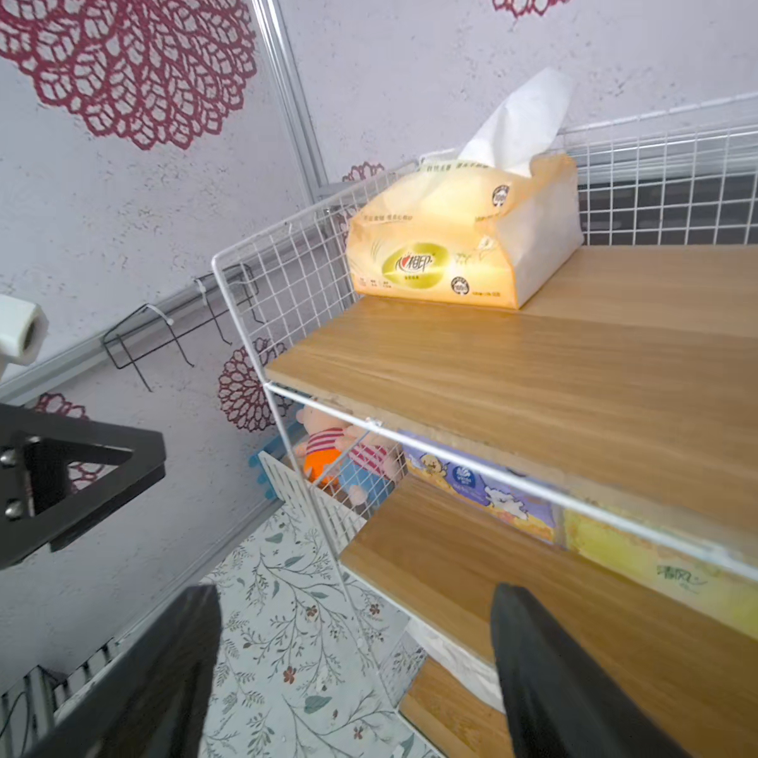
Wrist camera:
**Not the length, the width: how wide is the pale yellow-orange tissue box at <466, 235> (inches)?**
3.3 inches

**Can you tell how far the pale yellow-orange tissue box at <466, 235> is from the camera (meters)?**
0.240 meters

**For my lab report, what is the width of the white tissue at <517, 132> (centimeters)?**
3.9 centimeters

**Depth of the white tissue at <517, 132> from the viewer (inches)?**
10.0 inches

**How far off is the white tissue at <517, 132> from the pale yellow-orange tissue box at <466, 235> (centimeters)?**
7.2 centimeters

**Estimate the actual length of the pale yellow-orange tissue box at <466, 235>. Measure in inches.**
5.9 inches

